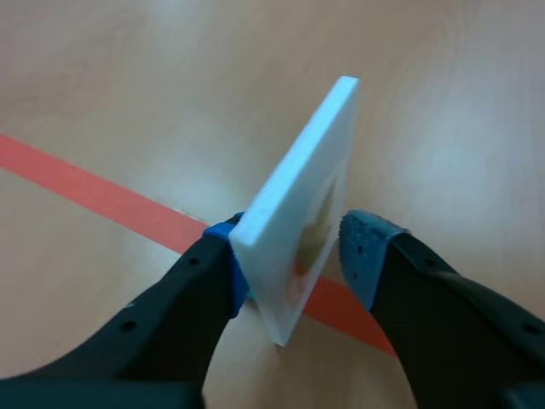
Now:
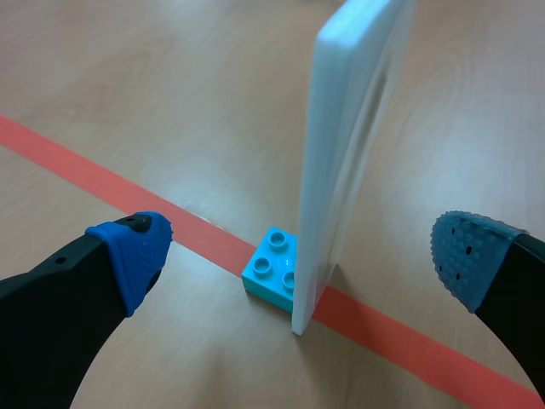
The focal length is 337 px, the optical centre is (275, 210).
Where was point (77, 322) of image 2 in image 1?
on the gripper
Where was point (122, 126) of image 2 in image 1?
[85, 117]
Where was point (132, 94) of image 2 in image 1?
[95, 81]
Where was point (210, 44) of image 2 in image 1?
[179, 23]
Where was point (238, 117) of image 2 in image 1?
[211, 97]
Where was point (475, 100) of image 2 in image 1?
[470, 61]
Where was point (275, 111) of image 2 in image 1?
[251, 88]
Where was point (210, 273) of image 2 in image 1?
hidden
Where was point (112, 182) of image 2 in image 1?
[76, 178]
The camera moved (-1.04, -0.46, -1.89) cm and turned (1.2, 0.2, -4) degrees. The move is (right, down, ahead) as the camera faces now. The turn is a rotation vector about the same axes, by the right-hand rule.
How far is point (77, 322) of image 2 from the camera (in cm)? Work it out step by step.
In image 1: it moves with the camera, so can't triangulate
Depth ≈ 7.5 cm
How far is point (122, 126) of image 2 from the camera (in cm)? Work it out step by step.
In image 1: (85, 117)
Lens distortion: small
Without the rotation = (85, 117) rotated by (-1.2, -0.2, 4) degrees = (91, 111)
Parallax in x = 91 - 122 = -31 px
Pixels from centre = 91 - 275 = -184 px
Depth = (focal length × move right - pixels from centre × move ahead) / parallax = (337 × (-1.04) - (-184) × (-1.89)) / (-31) = (-350.48 - 347.76) / (-31) = -698.24 / (-31) = 22.5 cm
